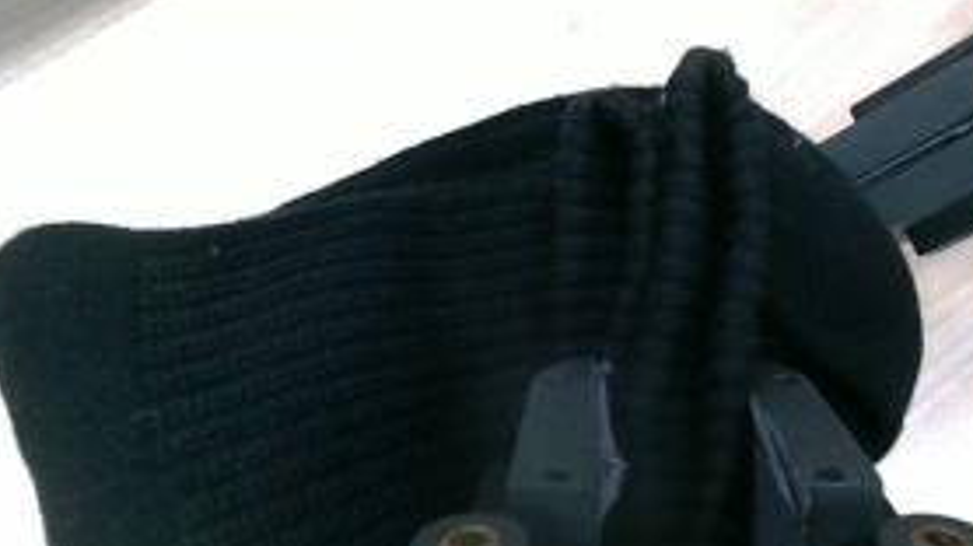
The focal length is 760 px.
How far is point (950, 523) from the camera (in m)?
0.071
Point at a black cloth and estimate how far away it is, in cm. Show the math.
Position in the image: (264, 369)
Opposite edges: (39, 491), (916, 295)
Size in pixels = √((916 - 39)² + (491 - 295)²) = 899 px
True size ≈ 10.7 cm
Depth = focal length · true size / size in pixels = 760 · 10.7 / 899 = 9.0 cm
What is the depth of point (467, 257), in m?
0.094
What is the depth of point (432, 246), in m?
0.093
